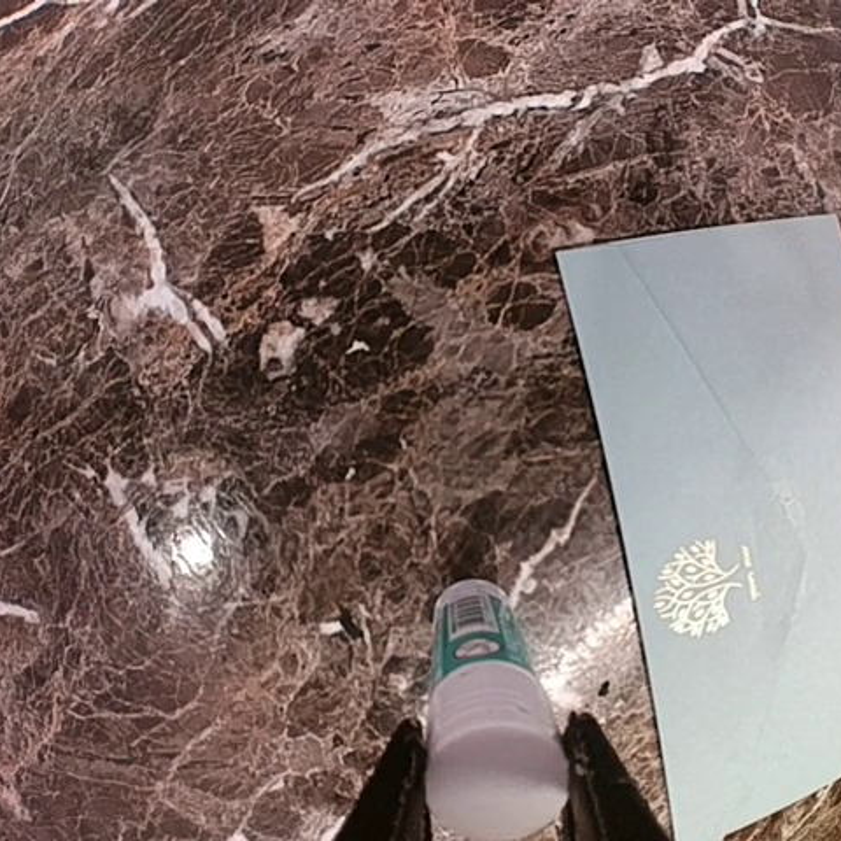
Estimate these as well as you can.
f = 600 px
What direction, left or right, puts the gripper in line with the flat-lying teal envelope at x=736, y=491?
right
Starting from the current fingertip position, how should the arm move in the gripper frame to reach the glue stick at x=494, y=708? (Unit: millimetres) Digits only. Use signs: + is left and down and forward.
[1, -10, -1]
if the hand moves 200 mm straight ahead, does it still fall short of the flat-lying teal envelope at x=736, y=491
no
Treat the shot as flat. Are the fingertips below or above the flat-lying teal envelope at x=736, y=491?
below
